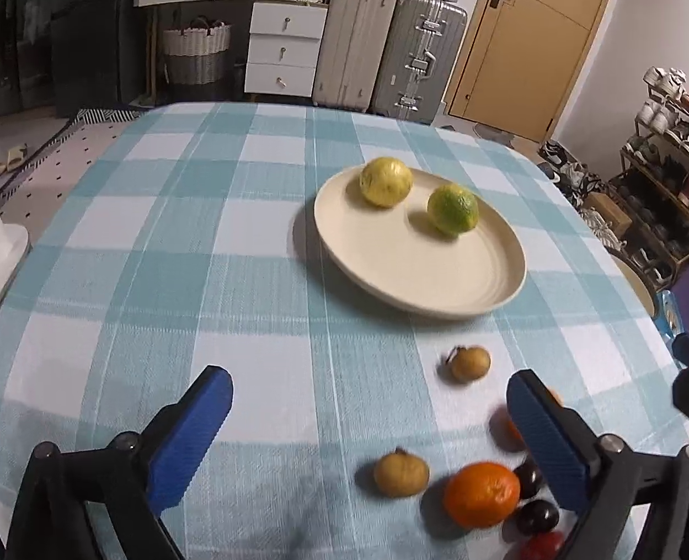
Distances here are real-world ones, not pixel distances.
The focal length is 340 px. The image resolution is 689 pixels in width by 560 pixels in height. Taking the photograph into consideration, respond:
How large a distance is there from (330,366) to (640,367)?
12.73 inches

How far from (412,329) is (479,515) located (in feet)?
0.46

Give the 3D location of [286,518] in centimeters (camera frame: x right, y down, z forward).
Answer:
(-3.3, 12.4, 14.4)

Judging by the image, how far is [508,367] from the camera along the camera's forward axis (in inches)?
9.11

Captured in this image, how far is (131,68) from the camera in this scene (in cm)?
127.6

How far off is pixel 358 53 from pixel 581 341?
5.104ft

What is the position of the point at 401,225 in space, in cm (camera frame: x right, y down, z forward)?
(5.4, -5.2, 31.7)

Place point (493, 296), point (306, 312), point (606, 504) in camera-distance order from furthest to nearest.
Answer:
point (493, 296)
point (306, 312)
point (606, 504)

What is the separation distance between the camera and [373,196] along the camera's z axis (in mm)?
312

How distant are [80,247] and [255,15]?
1.50m

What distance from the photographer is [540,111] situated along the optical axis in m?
1.97

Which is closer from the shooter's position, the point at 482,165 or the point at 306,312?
the point at 306,312

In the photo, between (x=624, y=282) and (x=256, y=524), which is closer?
(x=256, y=524)

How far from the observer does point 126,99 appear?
53.86 inches

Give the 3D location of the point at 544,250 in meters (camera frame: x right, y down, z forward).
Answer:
(0.234, -0.034, 0.348)

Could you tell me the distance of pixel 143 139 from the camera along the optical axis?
36.5cm

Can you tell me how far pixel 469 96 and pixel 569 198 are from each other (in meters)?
1.06

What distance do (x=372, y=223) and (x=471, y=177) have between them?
0.701ft

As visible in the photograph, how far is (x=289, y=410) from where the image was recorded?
187mm

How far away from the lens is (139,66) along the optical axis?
1.32 metres

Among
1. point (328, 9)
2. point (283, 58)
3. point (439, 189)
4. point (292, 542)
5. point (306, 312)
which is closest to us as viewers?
point (292, 542)

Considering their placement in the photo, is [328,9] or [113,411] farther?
[328,9]

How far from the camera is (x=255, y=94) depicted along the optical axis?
1490 mm
